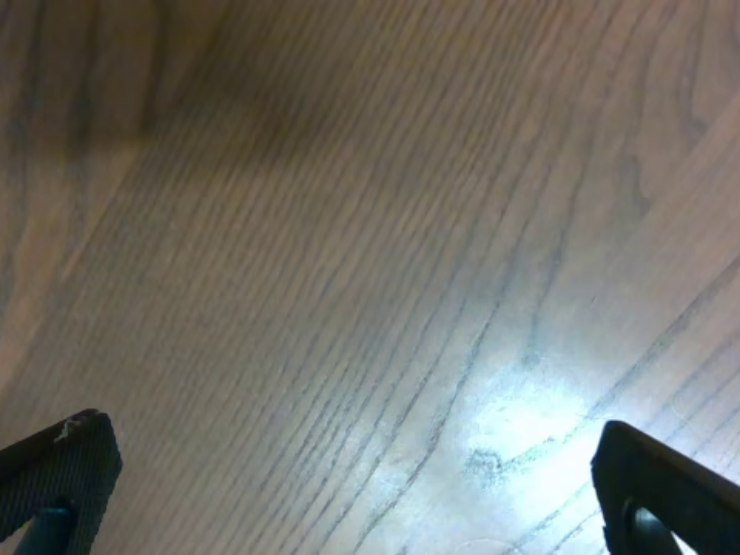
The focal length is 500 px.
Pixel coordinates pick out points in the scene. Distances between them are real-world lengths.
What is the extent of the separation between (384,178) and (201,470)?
0.464ft

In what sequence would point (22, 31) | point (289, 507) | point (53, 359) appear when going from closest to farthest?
point (22, 31), point (53, 359), point (289, 507)

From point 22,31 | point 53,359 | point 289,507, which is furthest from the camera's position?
point 289,507

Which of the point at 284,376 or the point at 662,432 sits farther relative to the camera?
the point at 662,432

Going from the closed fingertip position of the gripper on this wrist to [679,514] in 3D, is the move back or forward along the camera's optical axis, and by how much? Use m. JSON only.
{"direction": "back", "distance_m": 0.021}

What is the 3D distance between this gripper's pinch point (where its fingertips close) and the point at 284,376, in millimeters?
111

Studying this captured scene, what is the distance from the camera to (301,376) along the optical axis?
0.662 feet

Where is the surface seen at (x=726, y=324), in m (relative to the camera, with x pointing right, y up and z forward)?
(0.150, -0.020, 0.216)

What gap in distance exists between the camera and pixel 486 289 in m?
0.203

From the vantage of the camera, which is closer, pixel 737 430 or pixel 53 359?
pixel 53 359

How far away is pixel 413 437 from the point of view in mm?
211

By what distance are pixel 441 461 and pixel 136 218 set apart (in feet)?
0.521

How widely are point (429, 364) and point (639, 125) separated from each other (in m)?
0.124

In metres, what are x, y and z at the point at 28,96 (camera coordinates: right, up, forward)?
(-0.123, 0.065, 0.173)

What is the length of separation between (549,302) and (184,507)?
0.573ft

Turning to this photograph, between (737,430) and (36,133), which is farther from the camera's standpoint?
(737,430)

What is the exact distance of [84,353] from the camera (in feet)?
0.629

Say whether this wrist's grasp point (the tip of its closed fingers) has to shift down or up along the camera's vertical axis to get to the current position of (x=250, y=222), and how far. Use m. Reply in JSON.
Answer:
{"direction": "up", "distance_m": 0.055}

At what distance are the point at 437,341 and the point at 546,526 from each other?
10.2 cm

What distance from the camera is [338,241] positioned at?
19.3cm

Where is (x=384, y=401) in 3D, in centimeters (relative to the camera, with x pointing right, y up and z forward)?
(0.6, -5.1, 20.7)

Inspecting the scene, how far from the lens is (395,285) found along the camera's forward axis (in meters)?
0.199

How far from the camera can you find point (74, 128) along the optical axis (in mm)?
176

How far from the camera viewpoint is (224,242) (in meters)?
0.189

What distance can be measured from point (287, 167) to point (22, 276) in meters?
0.110

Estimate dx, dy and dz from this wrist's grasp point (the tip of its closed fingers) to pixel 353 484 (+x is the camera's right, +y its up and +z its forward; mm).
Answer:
(-3, -54, 118)

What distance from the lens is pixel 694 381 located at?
0.219 meters
